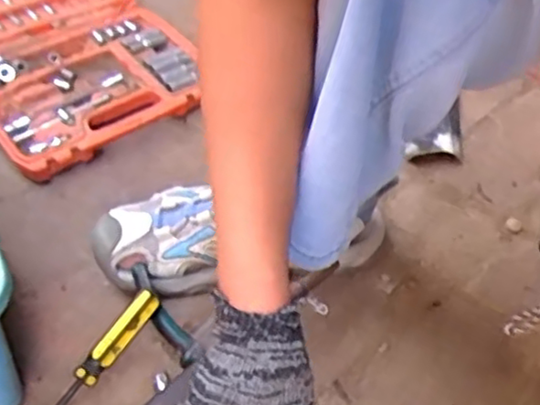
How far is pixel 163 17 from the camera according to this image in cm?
87.3

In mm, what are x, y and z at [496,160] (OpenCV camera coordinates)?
(263, -49, 737)

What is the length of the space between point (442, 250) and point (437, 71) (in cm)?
33.5

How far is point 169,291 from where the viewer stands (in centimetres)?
58.1

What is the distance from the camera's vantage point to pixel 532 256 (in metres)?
0.644

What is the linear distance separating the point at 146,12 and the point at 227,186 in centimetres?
55.9

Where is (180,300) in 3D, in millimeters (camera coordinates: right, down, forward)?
(-78, 86, 585)

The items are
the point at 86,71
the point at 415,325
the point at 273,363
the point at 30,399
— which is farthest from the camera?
the point at 86,71

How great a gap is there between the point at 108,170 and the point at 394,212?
0.309 meters

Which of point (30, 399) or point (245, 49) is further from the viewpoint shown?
point (30, 399)

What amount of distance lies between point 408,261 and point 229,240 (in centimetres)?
29.9

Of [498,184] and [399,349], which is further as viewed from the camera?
[498,184]

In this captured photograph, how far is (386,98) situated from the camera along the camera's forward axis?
393mm

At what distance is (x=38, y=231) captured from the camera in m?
0.645

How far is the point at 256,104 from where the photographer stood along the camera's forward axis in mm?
383

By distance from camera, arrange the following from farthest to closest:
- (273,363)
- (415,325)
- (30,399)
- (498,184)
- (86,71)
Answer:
(86,71)
(498,184)
(415,325)
(30,399)
(273,363)

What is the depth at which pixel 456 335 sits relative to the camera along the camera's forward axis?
0.594 metres

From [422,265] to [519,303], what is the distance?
98mm

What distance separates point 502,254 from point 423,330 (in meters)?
0.131

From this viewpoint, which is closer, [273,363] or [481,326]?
[273,363]

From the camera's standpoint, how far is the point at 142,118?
2.397ft

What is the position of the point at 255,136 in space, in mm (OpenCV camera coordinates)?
(-8, -39, 384)

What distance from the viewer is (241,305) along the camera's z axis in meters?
0.381
